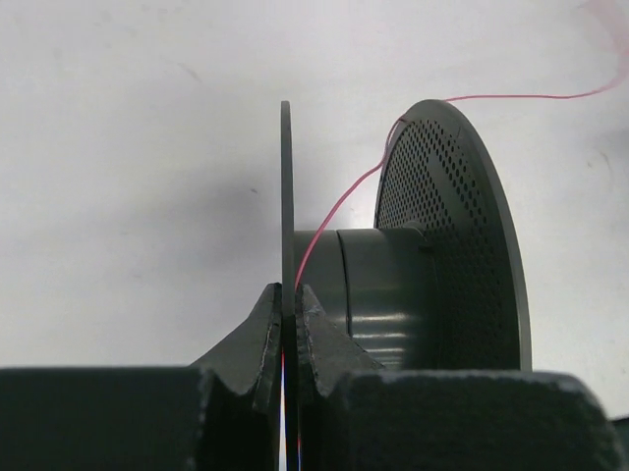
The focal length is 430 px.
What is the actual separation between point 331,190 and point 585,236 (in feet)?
0.77

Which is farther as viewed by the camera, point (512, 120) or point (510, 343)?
point (512, 120)

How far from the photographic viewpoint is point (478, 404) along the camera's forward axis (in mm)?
31

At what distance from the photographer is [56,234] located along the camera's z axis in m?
0.38

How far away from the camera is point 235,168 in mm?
387

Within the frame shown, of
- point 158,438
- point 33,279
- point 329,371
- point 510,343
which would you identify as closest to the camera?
point 158,438

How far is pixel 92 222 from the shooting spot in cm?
38.4

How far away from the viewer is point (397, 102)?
390 millimetres

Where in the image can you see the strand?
[335,208]

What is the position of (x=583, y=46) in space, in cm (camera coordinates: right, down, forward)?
(24.5, -17.2, 39.4)

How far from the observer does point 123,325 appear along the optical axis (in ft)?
1.26

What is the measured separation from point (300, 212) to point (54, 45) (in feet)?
0.91

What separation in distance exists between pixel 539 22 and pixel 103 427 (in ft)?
1.55

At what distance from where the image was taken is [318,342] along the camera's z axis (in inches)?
3.49

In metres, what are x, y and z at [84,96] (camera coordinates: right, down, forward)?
(-0.213, -0.128, 0.384)

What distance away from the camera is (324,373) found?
7.2cm

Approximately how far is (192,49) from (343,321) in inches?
12.67

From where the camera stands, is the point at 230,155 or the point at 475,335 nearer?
the point at 475,335
